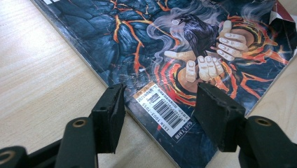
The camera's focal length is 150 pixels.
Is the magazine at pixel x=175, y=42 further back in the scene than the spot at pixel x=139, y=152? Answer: yes
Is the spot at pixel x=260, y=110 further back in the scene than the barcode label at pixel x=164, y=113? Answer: yes
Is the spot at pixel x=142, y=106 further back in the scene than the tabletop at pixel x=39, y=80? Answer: no
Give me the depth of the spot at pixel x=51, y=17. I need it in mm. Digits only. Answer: 151
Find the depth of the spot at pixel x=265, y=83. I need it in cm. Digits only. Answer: 11.7
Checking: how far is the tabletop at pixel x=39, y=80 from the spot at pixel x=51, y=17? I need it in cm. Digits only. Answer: 7.0
